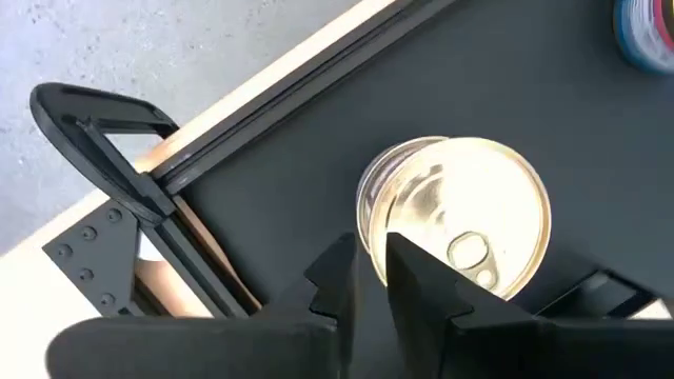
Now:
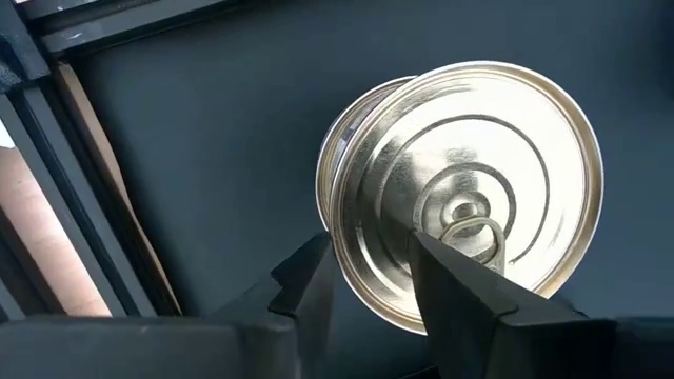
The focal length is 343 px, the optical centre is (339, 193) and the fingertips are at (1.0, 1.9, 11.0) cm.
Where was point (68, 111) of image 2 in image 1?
[186, 225]
